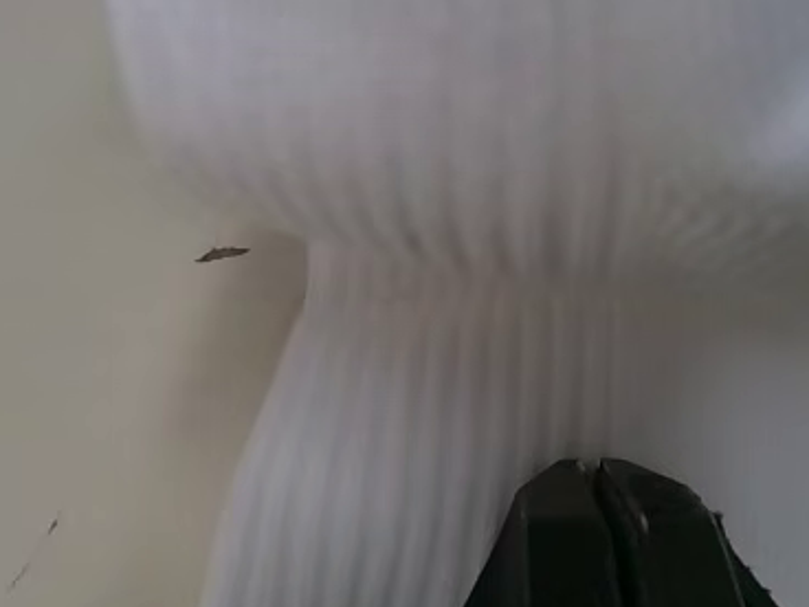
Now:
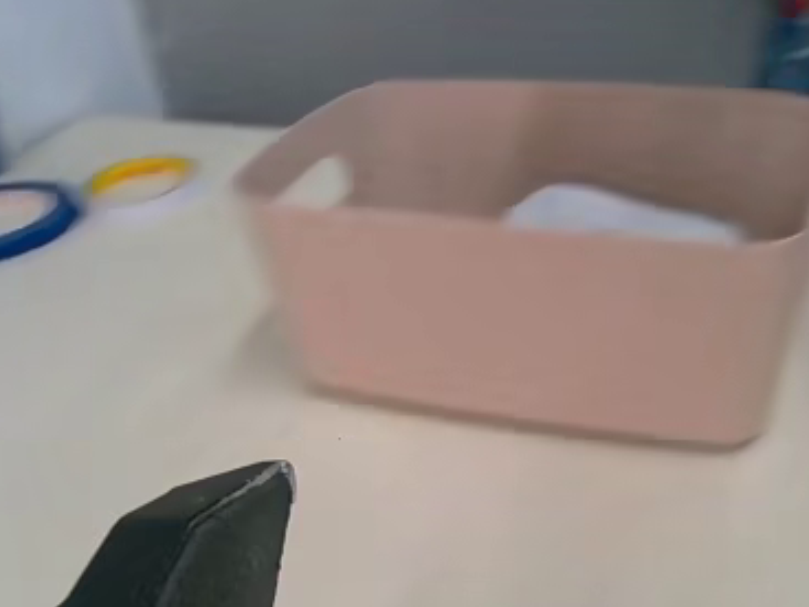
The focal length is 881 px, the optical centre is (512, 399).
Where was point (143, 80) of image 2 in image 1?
out of view
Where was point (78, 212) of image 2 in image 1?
out of view
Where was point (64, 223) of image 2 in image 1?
out of view
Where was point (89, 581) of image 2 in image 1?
on the gripper
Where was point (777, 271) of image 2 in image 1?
out of view
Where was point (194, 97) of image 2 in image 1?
out of view
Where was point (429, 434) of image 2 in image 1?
out of view
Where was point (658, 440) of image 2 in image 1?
out of view
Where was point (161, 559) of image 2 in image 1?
on the gripper
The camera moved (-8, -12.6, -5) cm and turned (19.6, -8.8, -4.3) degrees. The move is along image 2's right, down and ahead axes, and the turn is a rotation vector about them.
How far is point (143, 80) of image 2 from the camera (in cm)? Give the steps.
Same point in image 1: out of view, so can't triangulate
Depth by eye ≈ 82.4 cm
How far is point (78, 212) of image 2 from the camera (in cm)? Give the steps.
Same point in image 1: out of view, so can't triangulate
Depth by eye ≈ 59.2 cm
